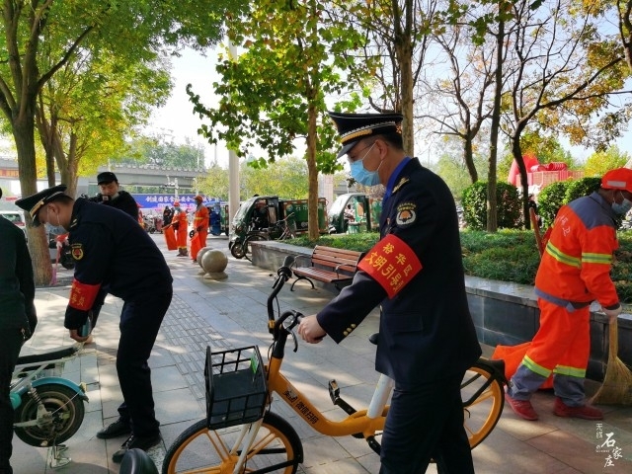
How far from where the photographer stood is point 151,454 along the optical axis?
3.22 metres

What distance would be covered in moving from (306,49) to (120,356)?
27.3ft

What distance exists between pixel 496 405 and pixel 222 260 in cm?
800

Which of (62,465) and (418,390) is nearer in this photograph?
(418,390)

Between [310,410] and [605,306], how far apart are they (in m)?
2.19

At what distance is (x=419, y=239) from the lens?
1796mm

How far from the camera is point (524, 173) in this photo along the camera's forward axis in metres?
14.2

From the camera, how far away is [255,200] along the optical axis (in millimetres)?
17000

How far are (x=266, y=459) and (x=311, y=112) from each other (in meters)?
8.95

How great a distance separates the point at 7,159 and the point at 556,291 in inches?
2574

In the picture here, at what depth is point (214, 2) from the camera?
27.1ft

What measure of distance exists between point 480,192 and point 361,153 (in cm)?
1496

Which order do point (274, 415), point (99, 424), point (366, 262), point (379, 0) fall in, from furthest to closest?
1. point (379, 0)
2. point (99, 424)
3. point (274, 415)
4. point (366, 262)

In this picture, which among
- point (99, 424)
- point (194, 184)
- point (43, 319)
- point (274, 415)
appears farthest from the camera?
point (194, 184)

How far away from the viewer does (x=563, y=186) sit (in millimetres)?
15164

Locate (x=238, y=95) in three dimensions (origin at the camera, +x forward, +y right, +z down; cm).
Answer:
(1035, -169, -310)

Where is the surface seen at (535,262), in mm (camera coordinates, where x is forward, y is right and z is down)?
(5859, 2717, 311)

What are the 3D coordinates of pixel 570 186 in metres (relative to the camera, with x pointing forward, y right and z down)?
(14.71, 7.89, -1.58)

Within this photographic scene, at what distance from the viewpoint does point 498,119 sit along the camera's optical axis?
12.7m

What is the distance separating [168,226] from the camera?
53.2ft

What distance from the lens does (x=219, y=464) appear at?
2.78m

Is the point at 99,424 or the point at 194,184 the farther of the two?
the point at 194,184

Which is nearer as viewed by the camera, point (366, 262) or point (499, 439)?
point (366, 262)
